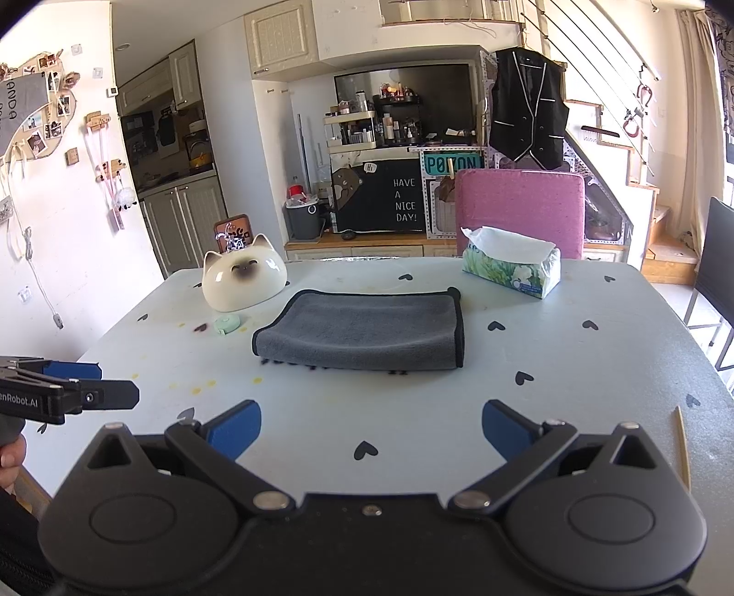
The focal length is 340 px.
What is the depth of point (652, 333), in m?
0.407
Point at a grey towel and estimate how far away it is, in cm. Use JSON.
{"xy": [363, 332], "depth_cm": 49.6}
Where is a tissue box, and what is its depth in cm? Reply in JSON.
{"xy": [523, 263], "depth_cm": 50.2}
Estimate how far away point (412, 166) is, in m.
1.899
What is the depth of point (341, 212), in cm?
220.7
